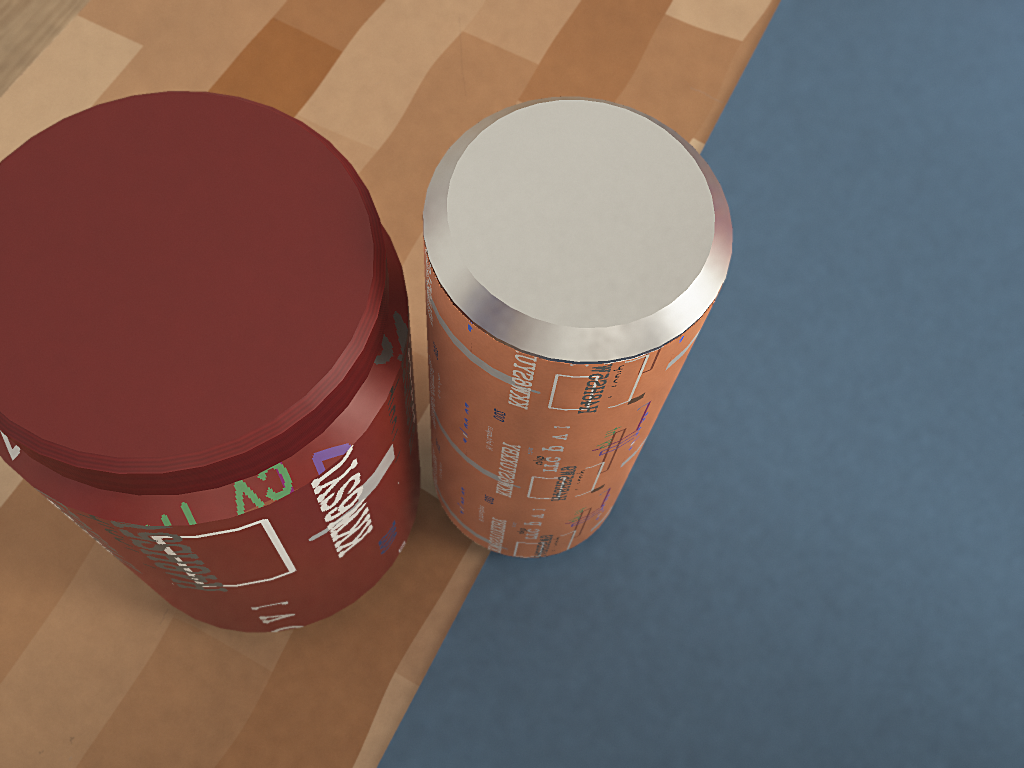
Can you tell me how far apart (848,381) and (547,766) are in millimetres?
144

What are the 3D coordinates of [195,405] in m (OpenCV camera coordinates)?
(-0.051, 0.003, 0.165)

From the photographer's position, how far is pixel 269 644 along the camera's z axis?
27.2 cm

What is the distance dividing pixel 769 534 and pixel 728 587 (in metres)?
0.020

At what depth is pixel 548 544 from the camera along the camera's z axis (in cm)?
26.8

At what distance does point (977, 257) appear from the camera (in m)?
0.333

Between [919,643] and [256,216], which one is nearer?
[256,216]

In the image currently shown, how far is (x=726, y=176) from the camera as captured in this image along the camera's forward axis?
1.116 ft

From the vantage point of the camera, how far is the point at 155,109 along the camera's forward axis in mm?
187

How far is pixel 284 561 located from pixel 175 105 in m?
0.092

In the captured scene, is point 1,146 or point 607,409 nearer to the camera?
point 607,409

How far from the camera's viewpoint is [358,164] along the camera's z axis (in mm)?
335

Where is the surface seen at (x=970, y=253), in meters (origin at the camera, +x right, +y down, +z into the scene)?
(0.148, -0.042, 0.333)

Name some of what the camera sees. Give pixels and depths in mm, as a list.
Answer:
- can (560, 310): 164 mm

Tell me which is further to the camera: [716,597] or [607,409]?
[716,597]

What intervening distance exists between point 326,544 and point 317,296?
0.213 feet

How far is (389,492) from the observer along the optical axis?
229mm

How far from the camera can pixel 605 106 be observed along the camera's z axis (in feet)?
0.594
